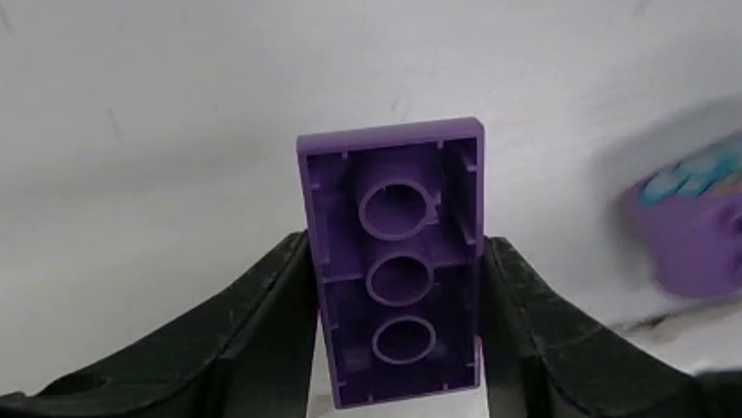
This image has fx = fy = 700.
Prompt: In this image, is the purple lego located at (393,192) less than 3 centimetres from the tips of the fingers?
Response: Yes.

